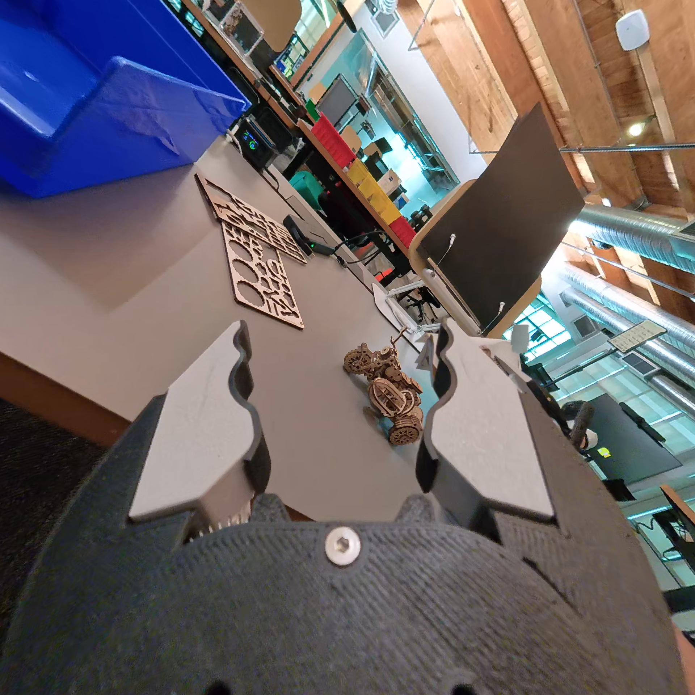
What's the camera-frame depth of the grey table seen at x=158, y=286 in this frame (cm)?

21.5

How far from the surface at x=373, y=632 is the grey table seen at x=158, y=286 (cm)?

24.1

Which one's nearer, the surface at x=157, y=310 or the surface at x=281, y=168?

surface at x=157, y=310

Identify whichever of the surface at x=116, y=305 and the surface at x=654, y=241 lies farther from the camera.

surface at x=654, y=241

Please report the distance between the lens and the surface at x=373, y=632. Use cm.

4.1

